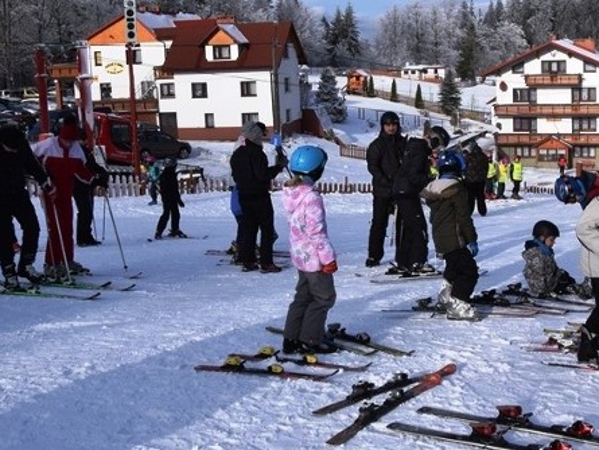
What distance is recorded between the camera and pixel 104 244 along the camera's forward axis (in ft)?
46.5

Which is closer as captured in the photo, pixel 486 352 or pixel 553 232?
pixel 486 352

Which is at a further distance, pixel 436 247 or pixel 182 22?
pixel 182 22

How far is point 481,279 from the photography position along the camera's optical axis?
1042 centimetres

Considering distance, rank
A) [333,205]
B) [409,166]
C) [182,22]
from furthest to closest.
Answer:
[182,22] > [333,205] > [409,166]

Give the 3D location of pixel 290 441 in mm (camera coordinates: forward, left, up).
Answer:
(4904, 46, -1228)

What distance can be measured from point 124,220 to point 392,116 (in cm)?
950

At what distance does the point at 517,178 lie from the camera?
24.8 metres

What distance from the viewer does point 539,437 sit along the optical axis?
4.80m

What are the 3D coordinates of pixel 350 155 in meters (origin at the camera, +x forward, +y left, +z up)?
(46.59, -2.87, 3.87)

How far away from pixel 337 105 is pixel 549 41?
1734 centimetres

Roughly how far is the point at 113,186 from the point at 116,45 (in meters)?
36.1

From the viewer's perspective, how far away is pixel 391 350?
6.72 metres

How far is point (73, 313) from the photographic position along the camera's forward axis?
27.7 ft

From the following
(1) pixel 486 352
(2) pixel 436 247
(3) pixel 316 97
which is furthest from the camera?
(3) pixel 316 97

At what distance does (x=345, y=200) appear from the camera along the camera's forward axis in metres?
22.9

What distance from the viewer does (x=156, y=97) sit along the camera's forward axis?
177 feet

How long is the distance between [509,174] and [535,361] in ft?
69.2

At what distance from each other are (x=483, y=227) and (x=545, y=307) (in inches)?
336

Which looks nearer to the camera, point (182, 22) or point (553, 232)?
point (553, 232)

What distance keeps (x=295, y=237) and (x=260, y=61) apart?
4572cm

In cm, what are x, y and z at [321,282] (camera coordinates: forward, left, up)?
(651, -17, -44)

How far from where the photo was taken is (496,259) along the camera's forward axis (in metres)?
12.1
